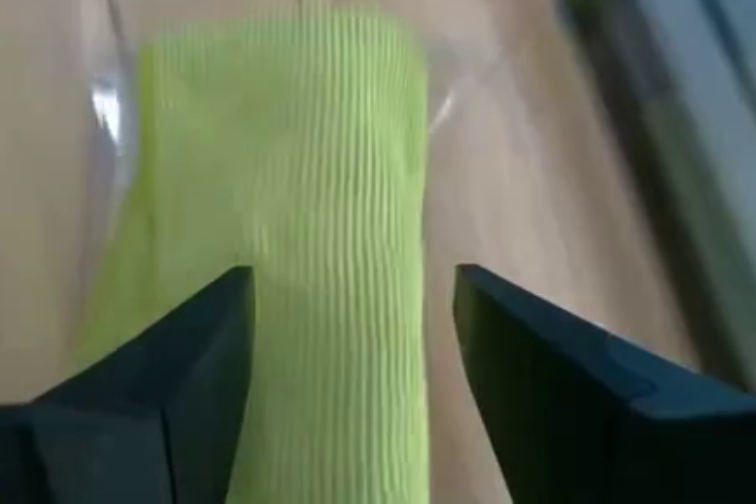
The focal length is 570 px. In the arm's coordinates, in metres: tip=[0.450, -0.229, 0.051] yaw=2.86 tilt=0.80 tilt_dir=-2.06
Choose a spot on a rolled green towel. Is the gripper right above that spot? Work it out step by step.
Rolled green towel: at (282, 192)
Spot straight below the gripper: (349, 293)
Gap right in the picture ≈ -0.014 m
Gap up in the picture ≈ 0.022 m
Picture right, in the arm's axes = (cos(yaw), sin(yaw)) = (cos(2.86), sin(2.86)) = (-0.961, 0.278)
Picture up, in the arm's axes = (-sin(yaw), cos(yaw)) = (-0.278, -0.961)
Move = gap right × picture right + gap up × picture up = -0.014 × (-0.961, 0.278) + 0.022 × (-0.278, -0.961) = (0.007, -0.025) m
New position = tip + move = (0.450, -0.229) + (0.007, -0.025) = (0.457, -0.254) m
Distance to move = √(0.007² + (-0.025)²) = 0.026 m
Lined up (within 0.02 m)? 0.026 ≥ 0.02, so no
